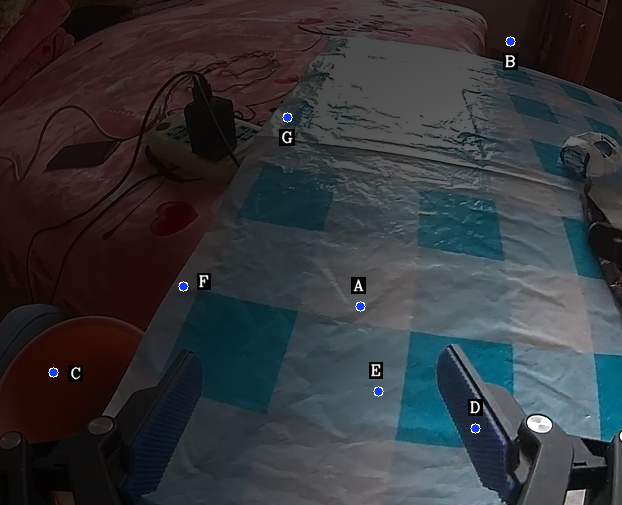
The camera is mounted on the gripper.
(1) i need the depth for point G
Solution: 30.1 cm.
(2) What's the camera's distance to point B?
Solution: 187.8 cm.
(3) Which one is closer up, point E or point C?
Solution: Point E.
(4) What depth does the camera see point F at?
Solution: 18.8 cm.
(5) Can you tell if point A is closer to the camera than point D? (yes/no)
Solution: No.
